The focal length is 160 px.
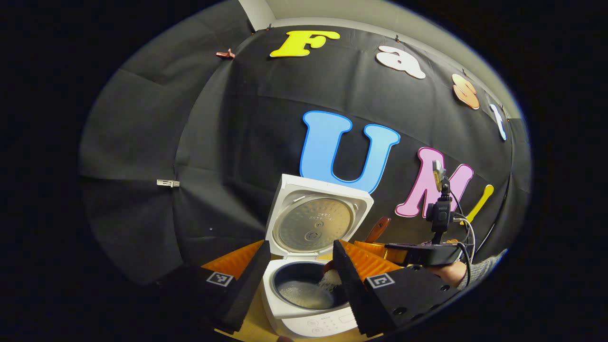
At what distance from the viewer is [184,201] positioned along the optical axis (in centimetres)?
48.7

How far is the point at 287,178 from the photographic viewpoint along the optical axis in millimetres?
289

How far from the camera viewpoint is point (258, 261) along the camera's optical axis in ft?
0.319

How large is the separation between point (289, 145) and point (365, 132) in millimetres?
263

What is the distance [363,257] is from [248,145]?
552 millimetres

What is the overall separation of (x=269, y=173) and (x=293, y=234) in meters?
0.279

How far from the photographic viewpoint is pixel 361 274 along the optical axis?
73 mm

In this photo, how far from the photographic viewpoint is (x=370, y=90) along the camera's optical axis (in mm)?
436

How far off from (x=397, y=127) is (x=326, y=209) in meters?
0.397

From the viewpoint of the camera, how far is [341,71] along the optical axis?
44.5 cm

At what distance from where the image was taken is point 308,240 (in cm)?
37.7

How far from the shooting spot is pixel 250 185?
57.1cm

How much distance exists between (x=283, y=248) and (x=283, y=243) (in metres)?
0.026

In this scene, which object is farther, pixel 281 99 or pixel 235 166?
pixel 235 166

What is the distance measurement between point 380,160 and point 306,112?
310 millimetres

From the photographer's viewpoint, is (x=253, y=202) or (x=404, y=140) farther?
(x=253, y=202)

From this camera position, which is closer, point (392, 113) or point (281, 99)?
point (392, 113)

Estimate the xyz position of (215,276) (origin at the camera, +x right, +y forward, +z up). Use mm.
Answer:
(-52, 58, -68)

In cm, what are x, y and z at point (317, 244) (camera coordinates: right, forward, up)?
(4.0, 39.6, -22.9)

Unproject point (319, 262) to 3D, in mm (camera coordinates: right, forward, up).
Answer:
(48, 379, -295)

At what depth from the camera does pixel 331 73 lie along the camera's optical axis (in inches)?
17.82
